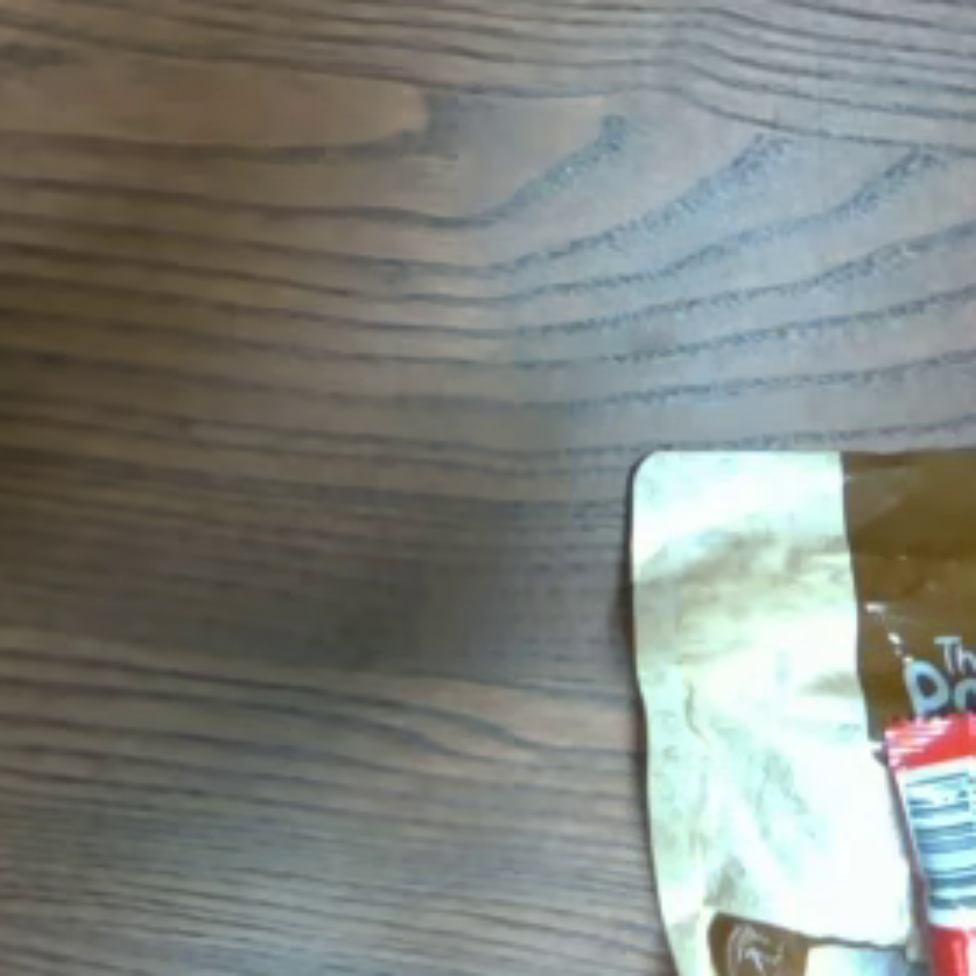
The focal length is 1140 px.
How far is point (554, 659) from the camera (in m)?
0.25
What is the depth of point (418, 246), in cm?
23.4
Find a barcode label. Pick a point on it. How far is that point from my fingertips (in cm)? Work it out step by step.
Where the fingertips would meet: pixel (390, 894), depth ≈ 9.5 cm
Barcode label: pixel (942, 788), depth ≈ 22.1 cm
Ahead = object depth − fingertip depth = 22.1 − 9.5 = 12.6 cm
Right of the fingertips ≈ 10.7 cm
Down from the fingertips ≈ 2.4 cm
Straight-line distance = √(ahead² + right² + down²) = √(12.6² + 10.7² + 2.4²) = 16.7 cm
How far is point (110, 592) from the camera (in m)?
0.25
